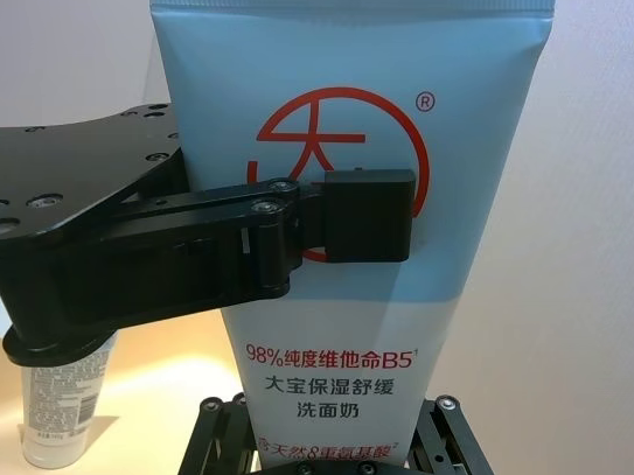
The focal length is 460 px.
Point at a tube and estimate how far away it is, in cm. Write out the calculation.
Pixel: (61, 393)
Opposite edges: (22, 384), (95, 405)
Apparent size = √((95 - 22)² + (405 - 384)²) = 76 px
Real size ≈ 5.5 cm
Depth = focal length · real size / apparent size = 460 · 5.5 / 76 = 33.3 cm
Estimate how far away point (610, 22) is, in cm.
29.2
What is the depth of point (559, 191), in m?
0.321
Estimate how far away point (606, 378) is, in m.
0.312
